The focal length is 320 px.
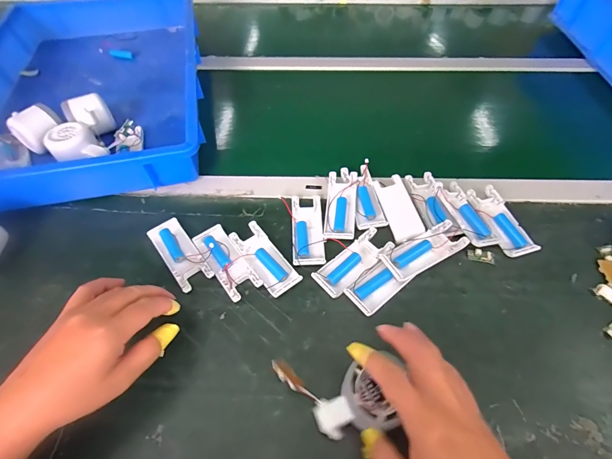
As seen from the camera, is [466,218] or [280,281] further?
[466,218]

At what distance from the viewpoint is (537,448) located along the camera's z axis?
11.16 inches

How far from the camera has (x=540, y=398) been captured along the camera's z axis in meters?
0.305

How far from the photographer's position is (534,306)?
35.7cm

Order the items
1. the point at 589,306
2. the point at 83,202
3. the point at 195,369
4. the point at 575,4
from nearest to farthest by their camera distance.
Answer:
the point at 195,369 < the point at 589,306 < the point at 83,202 < the point at 575,4

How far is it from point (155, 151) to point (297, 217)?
0.193 meters

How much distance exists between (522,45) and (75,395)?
1200 millimetres

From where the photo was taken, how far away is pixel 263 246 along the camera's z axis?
39.3 centimetres

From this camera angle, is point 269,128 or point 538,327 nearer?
point 538,327

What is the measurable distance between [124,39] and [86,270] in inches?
21.65

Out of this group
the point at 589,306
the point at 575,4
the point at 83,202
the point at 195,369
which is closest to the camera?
the point at 195,369

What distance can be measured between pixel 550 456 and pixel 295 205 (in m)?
0.359

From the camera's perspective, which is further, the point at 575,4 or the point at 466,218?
the point at 575,4

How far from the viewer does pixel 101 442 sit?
0.288 m

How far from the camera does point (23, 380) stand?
9.15 inches

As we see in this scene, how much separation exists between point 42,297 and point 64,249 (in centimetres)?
6.0

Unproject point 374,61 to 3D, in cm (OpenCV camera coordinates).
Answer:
(15.7, -38.3, 72.6)

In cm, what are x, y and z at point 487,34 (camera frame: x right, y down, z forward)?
(51.3, -55.1, 90.0)

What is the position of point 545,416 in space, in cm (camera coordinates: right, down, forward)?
(22.3, 17.5, 29.8)

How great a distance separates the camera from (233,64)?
2.125 feet

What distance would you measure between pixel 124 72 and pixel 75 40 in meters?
0.158

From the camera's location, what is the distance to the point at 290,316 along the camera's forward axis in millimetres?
355

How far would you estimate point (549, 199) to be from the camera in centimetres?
44.3
